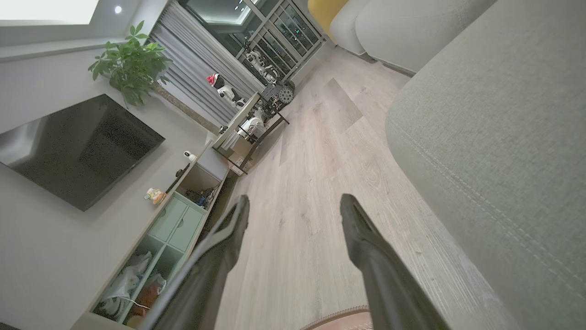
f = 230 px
Find the distance between the point at (533, 20) and the camera. (in metres)
About 0.28 m from the camera.

Give the 3D distance separating the point at (241, 188) and the point at (533, 20). (in metres)
approx 2.14 m

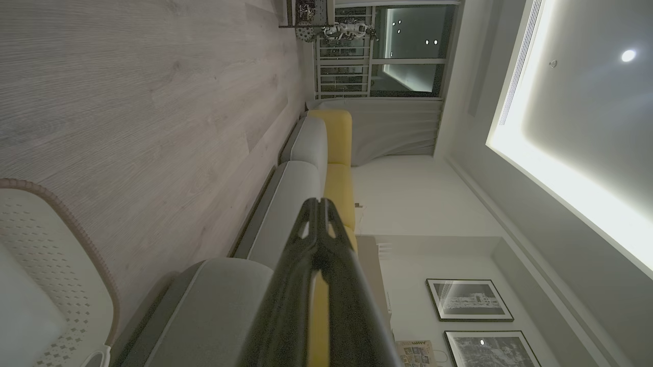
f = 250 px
Find the distance between the point at (321, 42) and the camera. (in metres)
About 3.44 m from the camera.

Give the 3D distance separating the point at (321, 42) and the point at (371, 159). (in metres)
approx 1.82 m

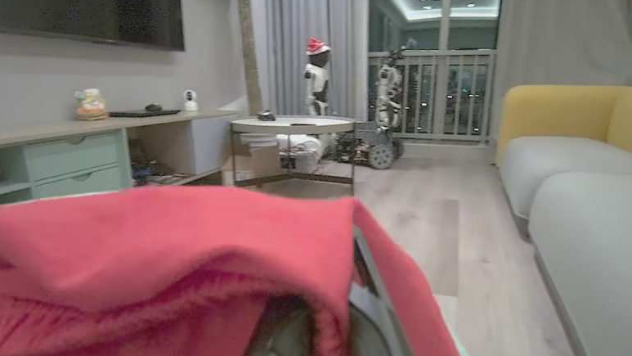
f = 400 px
Find the distance between the point at (129, 55) and the camera. (in metres)
About 2.21 m from the camera.

Give the 3D distance separating the point at (129, 55) and the point at (96, 6). (in metres)
approx 0.32 m

